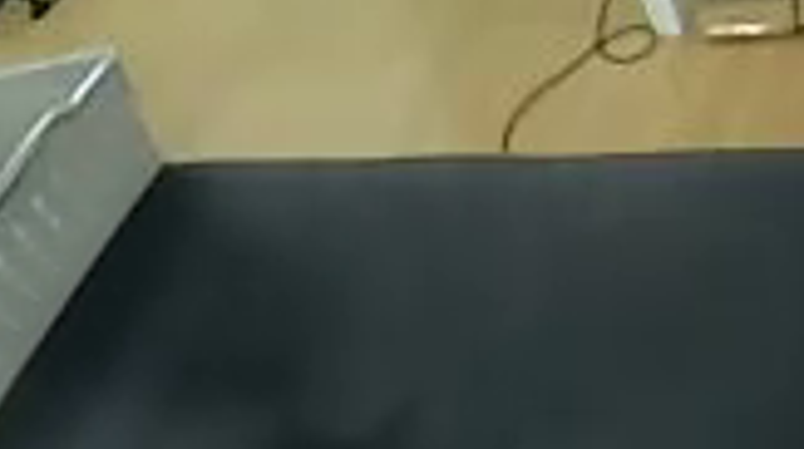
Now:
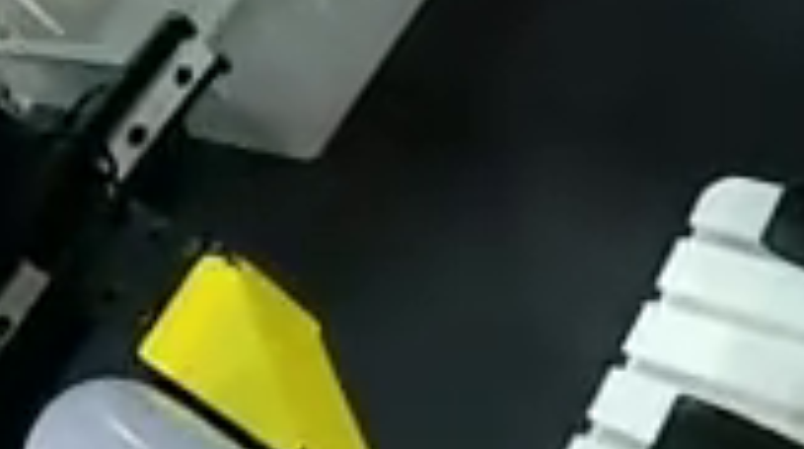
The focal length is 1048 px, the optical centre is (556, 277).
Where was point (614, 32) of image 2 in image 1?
[154, 359]
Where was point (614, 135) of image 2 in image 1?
[141, 439]
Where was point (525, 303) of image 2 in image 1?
out of view
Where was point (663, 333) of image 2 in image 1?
out of view
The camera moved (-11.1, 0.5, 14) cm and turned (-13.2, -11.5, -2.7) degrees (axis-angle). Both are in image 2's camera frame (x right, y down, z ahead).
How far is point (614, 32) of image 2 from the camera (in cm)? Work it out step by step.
Same point in image 1: (154, 359)
Lens distortion: too large to triangulate
Depth ≈ 35.1 cm
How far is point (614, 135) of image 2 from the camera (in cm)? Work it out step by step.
Same point in image 1: (141, 439)
Lens distortion: too large to triangulate
Depth ≈ 32.5 cm
